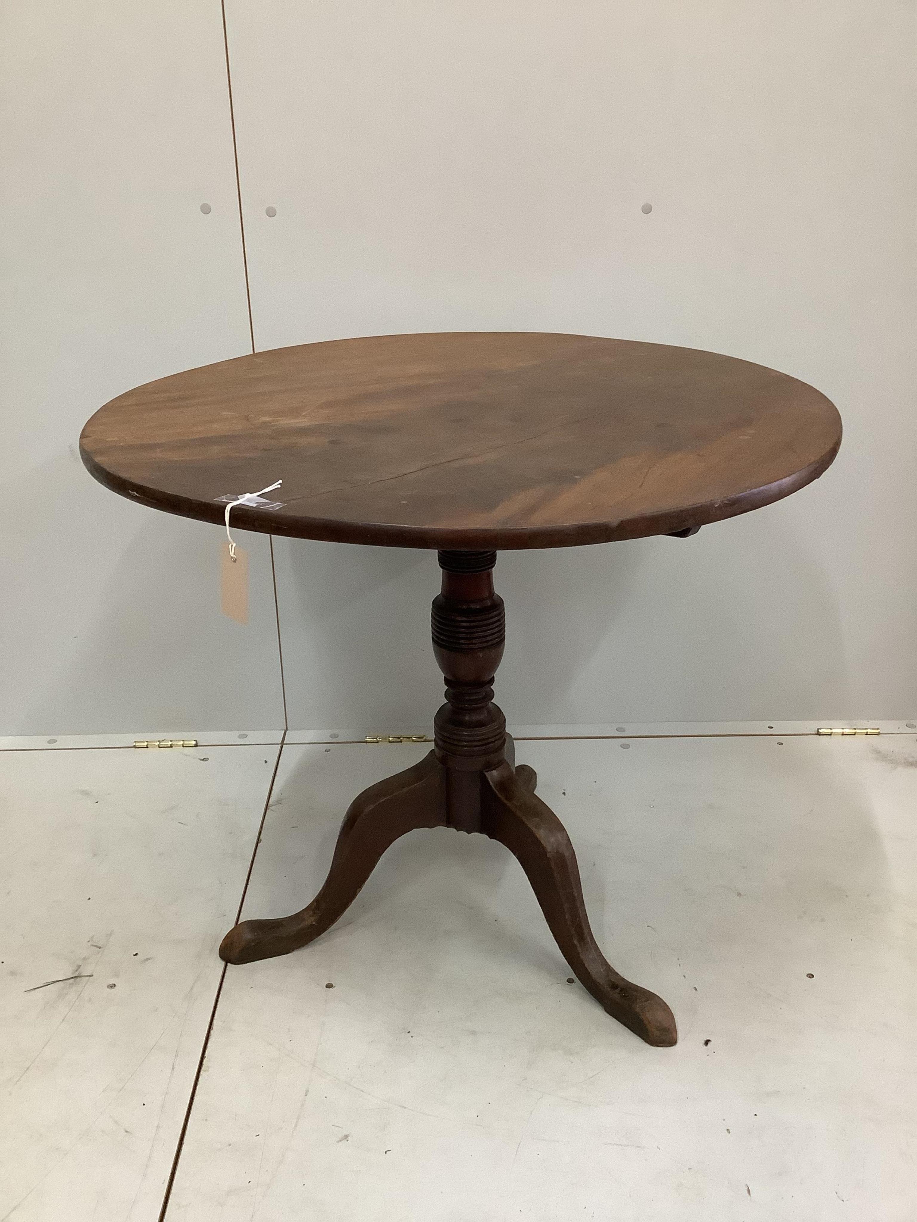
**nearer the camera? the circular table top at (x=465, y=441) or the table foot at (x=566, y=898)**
The circular table top

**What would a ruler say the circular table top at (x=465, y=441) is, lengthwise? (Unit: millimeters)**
About 816 millimeters

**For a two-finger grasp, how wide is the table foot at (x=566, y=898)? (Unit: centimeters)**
About 5.5 centimeters

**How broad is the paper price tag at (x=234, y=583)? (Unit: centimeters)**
About 2.8 centimeters

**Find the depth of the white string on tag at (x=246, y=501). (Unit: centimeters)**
About 149.0 centimeters

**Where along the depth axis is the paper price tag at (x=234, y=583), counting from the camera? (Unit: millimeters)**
About 1588 millimeters

